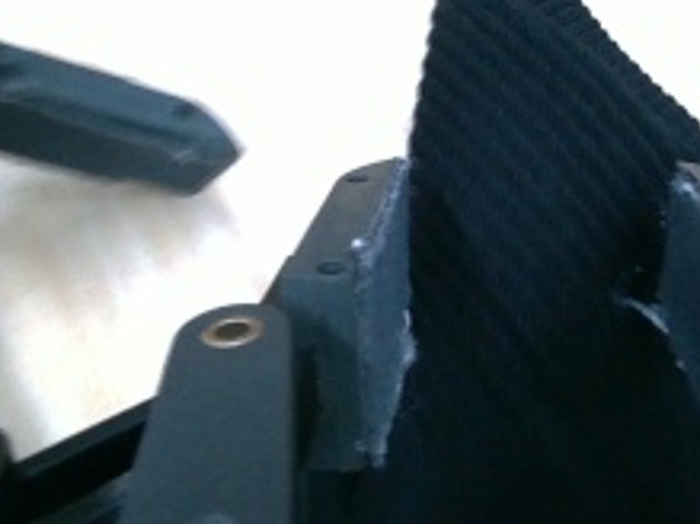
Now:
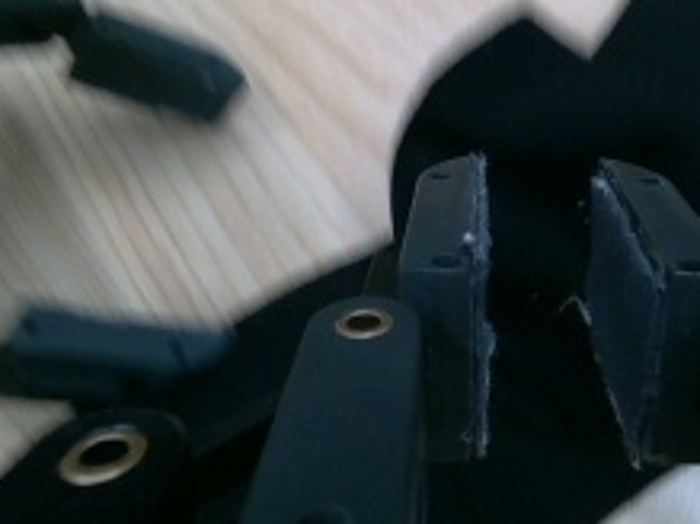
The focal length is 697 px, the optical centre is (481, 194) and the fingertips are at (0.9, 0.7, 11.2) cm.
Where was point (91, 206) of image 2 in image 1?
[10, 302]
